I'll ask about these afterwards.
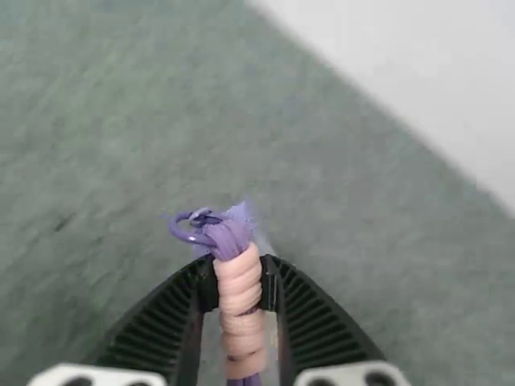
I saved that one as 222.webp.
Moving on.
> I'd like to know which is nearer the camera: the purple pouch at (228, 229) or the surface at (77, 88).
Comparing the purple pouch at (228, 229) and the surface at (77, 88), the smaller distance from the camera belongs to the purple pouch at (228, 229).
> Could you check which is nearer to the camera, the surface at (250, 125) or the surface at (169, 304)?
Comparing the surface at (250, 125) with the surface at (169, 304), the nearer to the camera is the surface at (169, 304).
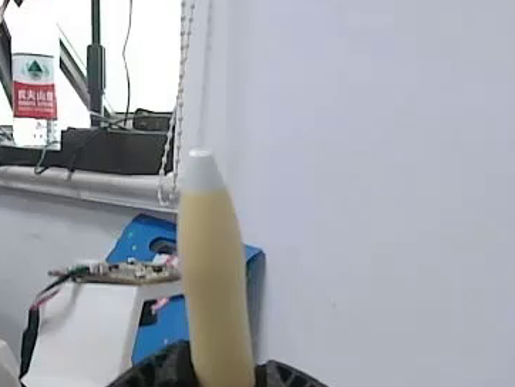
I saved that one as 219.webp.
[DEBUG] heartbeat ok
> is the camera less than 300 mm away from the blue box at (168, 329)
nope
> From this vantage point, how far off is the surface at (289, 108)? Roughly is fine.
Along the camera's viewing axis, the surface at (289, 108) is 568 mm out.
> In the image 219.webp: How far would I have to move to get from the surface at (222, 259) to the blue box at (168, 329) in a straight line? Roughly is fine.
The 3D distance between the surface at (222, 259) and the blue box at (168, 329) comes to 489 mm.
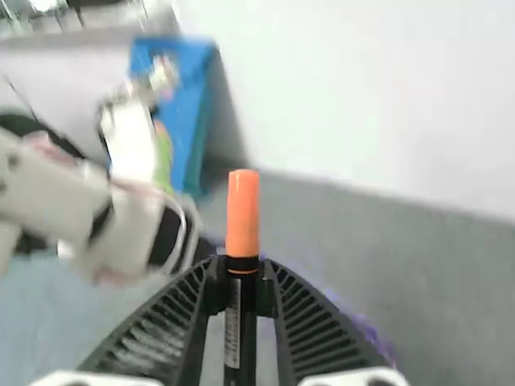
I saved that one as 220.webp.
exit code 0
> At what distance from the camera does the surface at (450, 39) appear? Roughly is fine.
The range from the camera to the surface at (450, 39) is 390 mm.
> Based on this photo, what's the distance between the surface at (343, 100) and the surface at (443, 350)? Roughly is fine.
Going straight from the surface at (343, 100) to the surface at (443, 350) covers 322 mm.
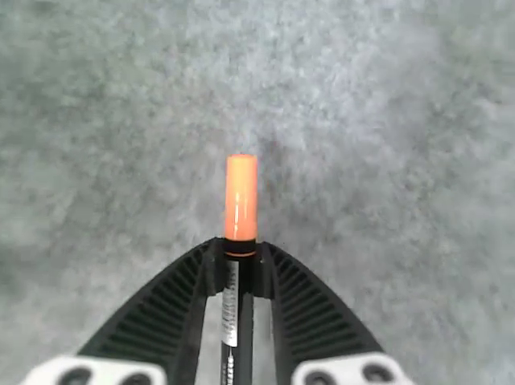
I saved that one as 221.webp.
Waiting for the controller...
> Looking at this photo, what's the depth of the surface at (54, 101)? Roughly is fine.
Along the camera's viewing axis, the surface at (54, 101) is 123 mm out.
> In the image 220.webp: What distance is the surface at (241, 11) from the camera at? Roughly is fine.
The surface at (241, 11) appears at a camera distance of 516 mm.
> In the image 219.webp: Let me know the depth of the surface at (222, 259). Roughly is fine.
As far as I can tell, the surface at (222, 259) is 109 mm from the camera.
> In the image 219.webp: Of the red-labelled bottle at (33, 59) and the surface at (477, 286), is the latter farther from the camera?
nope
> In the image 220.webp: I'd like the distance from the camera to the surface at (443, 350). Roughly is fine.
The surface at (443, 350) lies at roughly 350 mm from the camera.
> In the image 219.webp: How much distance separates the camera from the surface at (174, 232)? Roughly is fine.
The distance between the camera and the surface at (174, 232) comes out to 659 mm.
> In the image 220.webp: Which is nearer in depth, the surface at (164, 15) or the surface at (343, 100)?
Looking at the surface at (164, 15) and the surface at (343, 100), the camera sits closer to the surface at (343, 100).
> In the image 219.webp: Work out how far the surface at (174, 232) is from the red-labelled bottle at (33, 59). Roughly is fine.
In the real scene, the surface at (174, 232) and the red-labelled bottle at (33, 59) are separated by 429 mm, point to point.
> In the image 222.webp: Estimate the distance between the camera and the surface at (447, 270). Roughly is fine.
The surface at (447, 270) is at a depth of 327 mm.
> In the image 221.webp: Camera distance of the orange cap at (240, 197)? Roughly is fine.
The camera is separated from the orange cap at (240, 197) by 112 mm.
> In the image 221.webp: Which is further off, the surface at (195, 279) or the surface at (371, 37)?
When the surface at (195, 279) and the surface at (371, 37) are compared by camera distance, the farther is the surface at (371, 37).
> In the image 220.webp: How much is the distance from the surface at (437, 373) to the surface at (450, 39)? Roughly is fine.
The straight-line distance between the surface at (437, 373) and the surface at (450, 39) is 333 mm.
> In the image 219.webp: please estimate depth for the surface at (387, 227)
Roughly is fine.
Seen from the camera, the surface at (387, 227) lies at a depth of 502 mm.
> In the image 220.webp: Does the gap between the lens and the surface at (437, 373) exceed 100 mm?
yep
